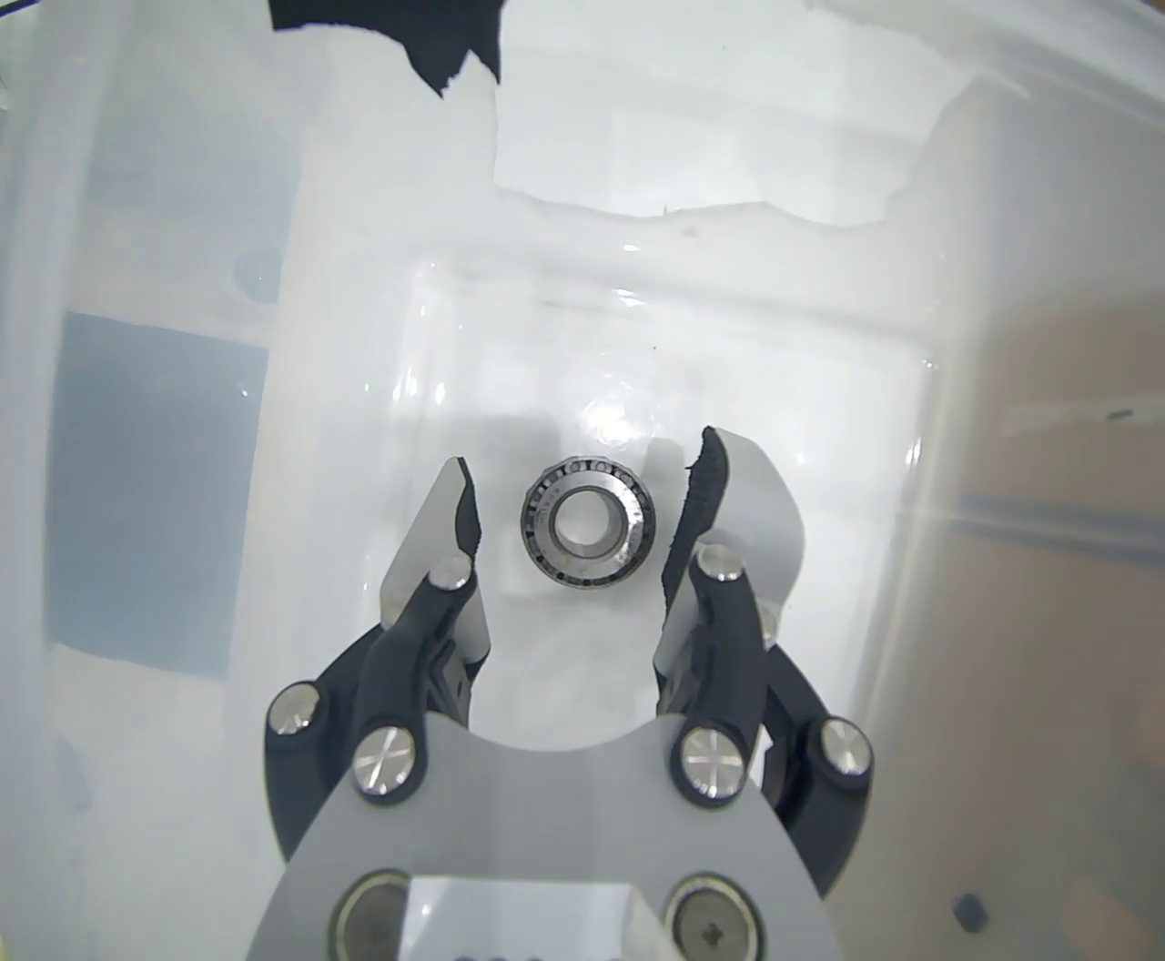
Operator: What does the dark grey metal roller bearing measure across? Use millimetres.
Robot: About 39 millimetres
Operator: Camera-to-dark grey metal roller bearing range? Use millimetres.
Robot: About 133 millimetres
